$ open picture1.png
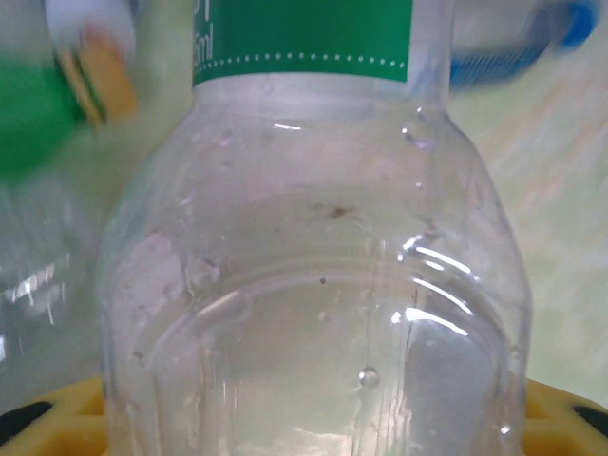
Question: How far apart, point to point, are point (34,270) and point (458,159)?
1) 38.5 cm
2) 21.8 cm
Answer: 2)

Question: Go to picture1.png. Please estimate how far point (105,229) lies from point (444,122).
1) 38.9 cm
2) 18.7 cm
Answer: 2)

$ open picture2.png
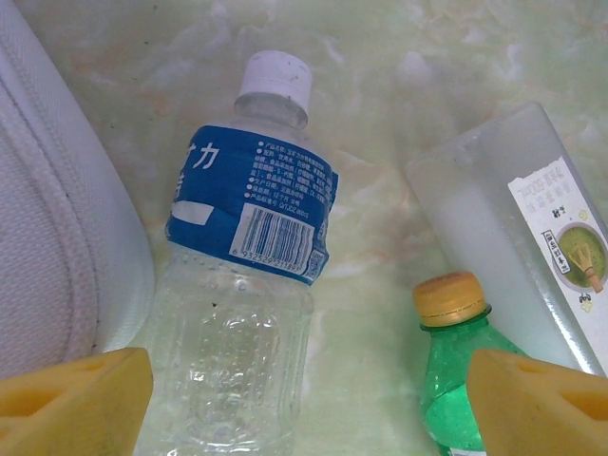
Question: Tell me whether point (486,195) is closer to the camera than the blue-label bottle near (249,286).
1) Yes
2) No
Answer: 2)

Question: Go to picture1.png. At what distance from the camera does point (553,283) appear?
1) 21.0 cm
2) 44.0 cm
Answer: 1)

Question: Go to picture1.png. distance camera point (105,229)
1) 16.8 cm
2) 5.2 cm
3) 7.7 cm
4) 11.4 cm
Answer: 1)

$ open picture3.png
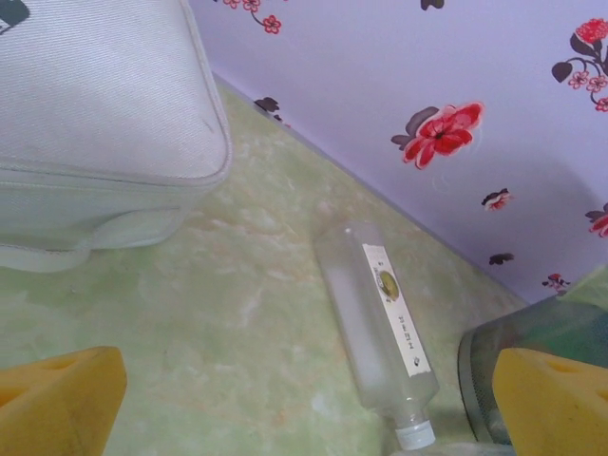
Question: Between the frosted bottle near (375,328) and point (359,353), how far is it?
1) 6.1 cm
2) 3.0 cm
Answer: 2)

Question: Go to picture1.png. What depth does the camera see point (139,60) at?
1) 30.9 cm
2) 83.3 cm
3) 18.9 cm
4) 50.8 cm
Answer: 3)

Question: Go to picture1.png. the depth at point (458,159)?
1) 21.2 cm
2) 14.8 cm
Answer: 1)

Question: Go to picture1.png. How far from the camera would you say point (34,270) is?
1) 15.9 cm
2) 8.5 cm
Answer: 1)

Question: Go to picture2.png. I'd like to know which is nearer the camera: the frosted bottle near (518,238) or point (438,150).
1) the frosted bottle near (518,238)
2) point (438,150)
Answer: 1)

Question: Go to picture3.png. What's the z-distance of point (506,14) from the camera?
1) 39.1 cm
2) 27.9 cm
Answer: 1)

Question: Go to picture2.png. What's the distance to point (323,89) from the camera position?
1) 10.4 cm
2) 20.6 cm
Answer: 2)

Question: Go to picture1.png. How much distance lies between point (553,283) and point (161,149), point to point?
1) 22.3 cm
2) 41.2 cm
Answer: 1)

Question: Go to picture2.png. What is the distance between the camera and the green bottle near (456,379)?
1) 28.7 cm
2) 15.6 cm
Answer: 2)

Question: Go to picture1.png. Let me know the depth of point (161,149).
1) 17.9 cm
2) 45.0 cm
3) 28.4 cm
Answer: 1)

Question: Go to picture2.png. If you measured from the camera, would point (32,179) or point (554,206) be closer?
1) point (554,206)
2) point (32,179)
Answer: 2)

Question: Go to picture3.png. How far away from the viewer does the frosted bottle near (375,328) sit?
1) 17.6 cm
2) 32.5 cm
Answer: 2)

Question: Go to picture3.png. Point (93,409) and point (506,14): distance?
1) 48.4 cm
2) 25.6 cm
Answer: 1)

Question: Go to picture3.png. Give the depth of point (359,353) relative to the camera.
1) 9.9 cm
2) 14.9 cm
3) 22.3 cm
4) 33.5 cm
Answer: 4)

